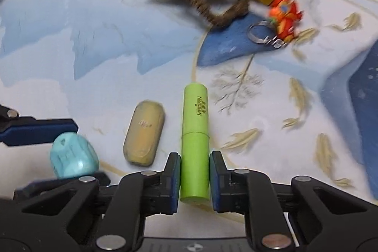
Input: what depth is the green tube @ (195, 138) at
(A) 9.7 cm
(B) 14.6 cm
Output: (B) 14.6 cm
Input: Compared to 3 cm, is the green tube @ (195, 138) wider?
(A) Yes
(B) No
Output: (B) No
Input: How far should the jaws open to grab the tan oval case @ (144, 138)?
(A) 0.7 cm
(B) 2.6 cm
(C) 1.4 cm
Output: (B) 2.6 cm
Input: Length of the tan oval case @ (144, 138)?
(A) 5.2 cm
(B) 8.3 cm
(C) 21.3 cm
(D) 13.3 cm
Output: (A) 5.2 cm
Input: The orange keychain toy @ (286, 17) is how far from the camera?
(A) 25.9 cm
(B) 54.2 cm
Output: (A) 25.9 cm
Input: The tan oval case @ (144, 138) is how far from the camera?
(A) 33.1 cm
(B) 20.5 cm
Output: (B) 20.5 cm
